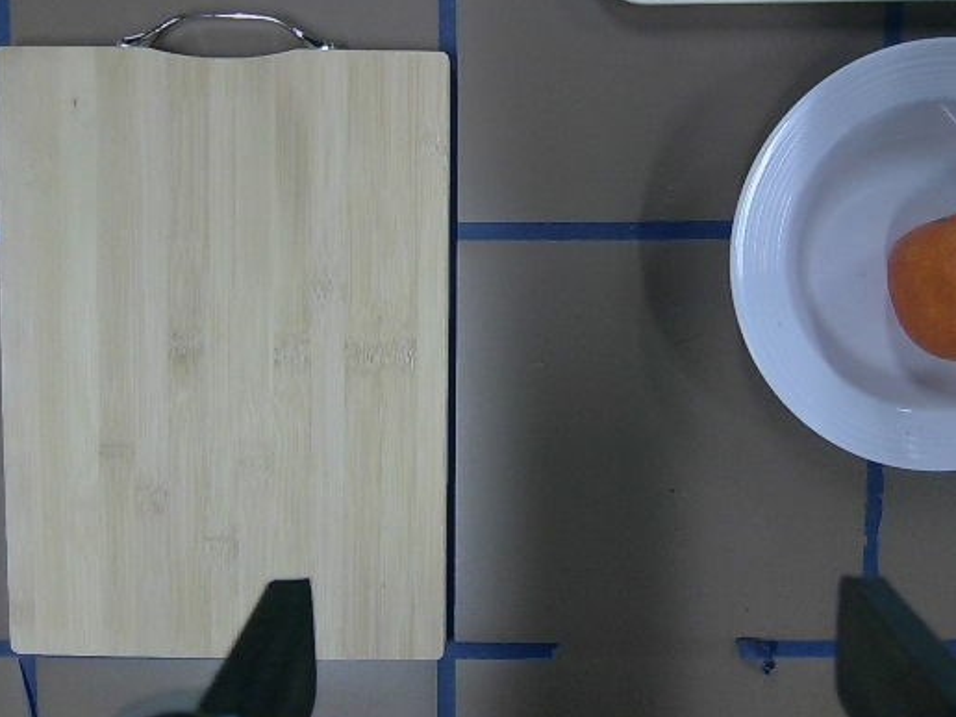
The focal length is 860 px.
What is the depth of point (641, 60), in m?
0.460
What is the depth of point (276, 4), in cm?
45.6
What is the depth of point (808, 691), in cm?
48.9
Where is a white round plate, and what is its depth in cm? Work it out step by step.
Pixel: (927, 130)
Edge pixels: (909, 43), (909, 467)
Size in pixels = 467 - 43 = 424 px
Real size ≈ 21.8 cm
Depth = focal length * real size / size in pixels = 860 * 21.8 / 424 = 44.2 cm
